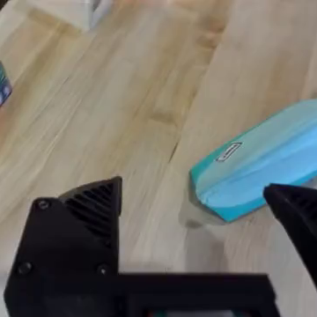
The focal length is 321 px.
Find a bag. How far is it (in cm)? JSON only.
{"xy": [283, 153], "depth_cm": 31.3}
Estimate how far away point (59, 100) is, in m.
0.427
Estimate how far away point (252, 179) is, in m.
0.332
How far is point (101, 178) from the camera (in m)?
0.387
